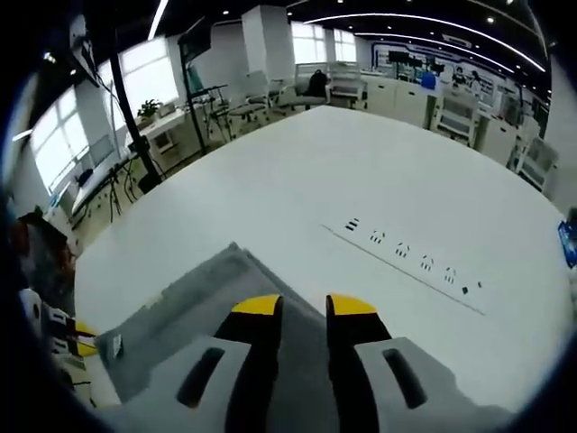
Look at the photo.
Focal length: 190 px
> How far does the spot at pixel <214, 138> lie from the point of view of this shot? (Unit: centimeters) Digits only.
265.0
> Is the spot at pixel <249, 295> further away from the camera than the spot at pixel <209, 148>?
No.
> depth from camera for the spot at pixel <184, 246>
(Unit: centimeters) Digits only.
27.7
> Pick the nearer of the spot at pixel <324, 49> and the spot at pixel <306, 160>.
spot at pixel <306, 160>
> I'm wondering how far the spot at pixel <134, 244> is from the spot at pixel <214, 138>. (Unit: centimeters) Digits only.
283.3
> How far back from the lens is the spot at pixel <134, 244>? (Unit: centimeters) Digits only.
29.0
